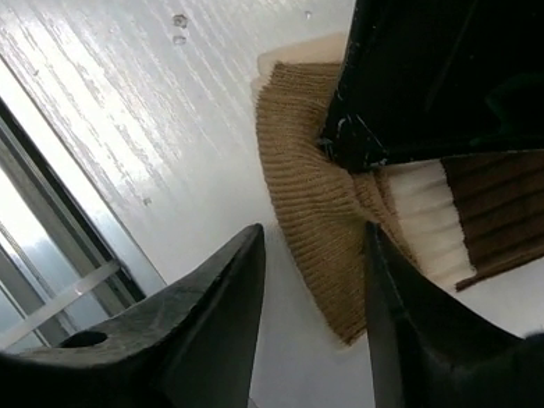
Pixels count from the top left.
The bunched tan cuff located at 305,190 is located 14 mm from the end effector's fingertips.
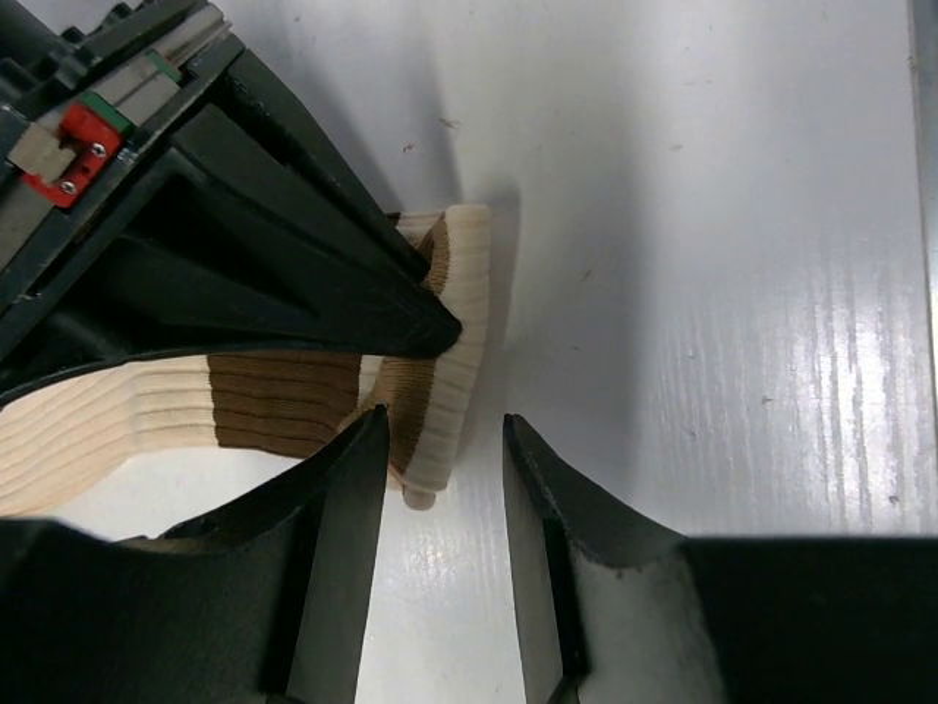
The cream cuff located at 459,317 is located 28 mm from the end effector's fingertips.
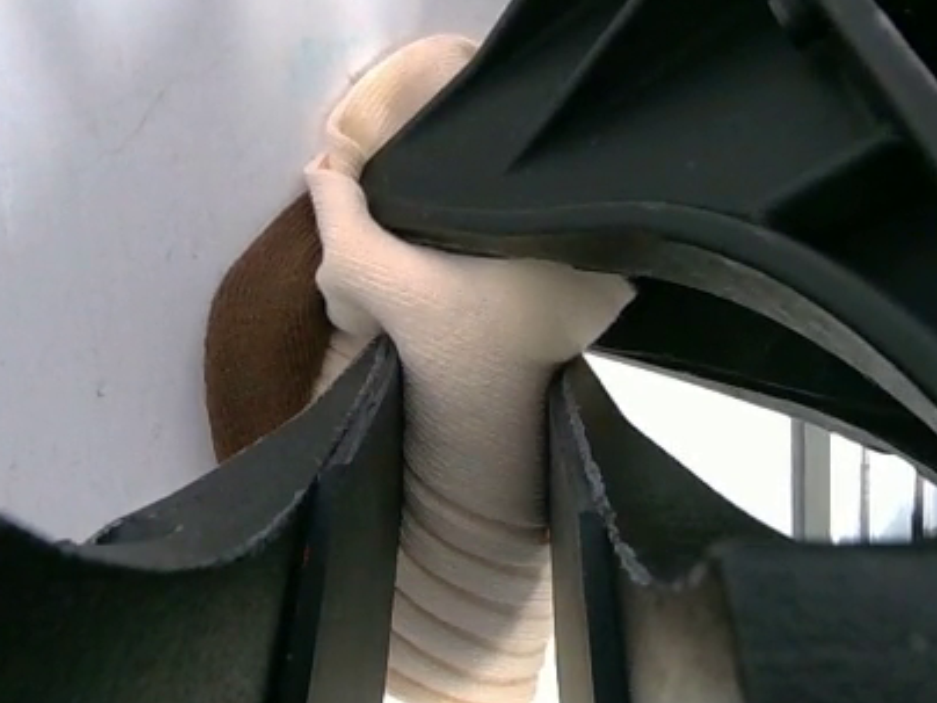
The cream sock located at 451,625 is located 40 mm from the end effector's fingertips.
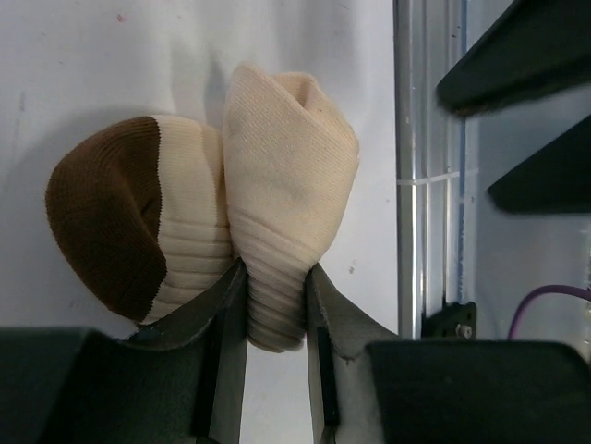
The beige sock located at 276,176 is located 42 mm from the end effector's fingertips.
